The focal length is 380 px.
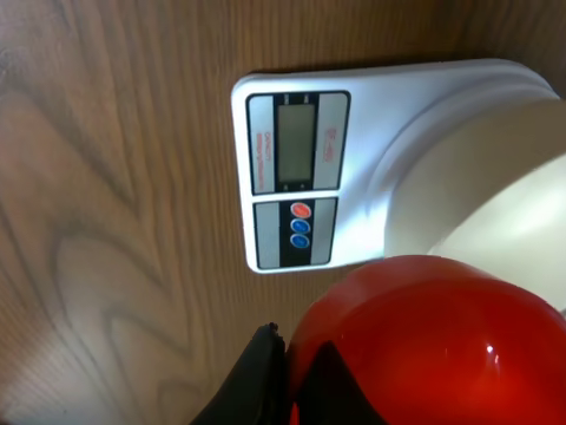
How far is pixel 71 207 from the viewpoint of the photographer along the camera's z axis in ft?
0.76

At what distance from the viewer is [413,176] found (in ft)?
0.69

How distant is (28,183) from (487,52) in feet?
0.91

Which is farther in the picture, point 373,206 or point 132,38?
point 373,206

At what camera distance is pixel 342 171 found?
0.24 meters

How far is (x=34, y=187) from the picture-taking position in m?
0.22

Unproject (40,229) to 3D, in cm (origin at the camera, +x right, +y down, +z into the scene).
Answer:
(-14.9, 1.1, 23.8)

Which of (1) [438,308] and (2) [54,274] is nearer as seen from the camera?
(1) [438,308]

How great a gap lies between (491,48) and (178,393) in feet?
1.42

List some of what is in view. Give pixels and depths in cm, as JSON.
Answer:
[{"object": "buttons", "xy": [298, 224], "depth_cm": 26.3}, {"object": "display", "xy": [296, 142], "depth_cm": 21.7}]

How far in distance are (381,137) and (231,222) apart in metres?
0.12

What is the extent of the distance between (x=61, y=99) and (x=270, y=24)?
109 millimetres

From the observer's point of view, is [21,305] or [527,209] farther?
[21,305]

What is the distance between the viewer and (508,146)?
6.73 inches

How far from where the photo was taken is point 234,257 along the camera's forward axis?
0.973 feet

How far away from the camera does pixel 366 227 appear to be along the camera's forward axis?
0.27 m

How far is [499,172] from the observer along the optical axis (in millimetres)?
162

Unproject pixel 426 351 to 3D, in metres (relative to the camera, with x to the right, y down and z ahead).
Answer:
(0.038, 0.037, 0.100)
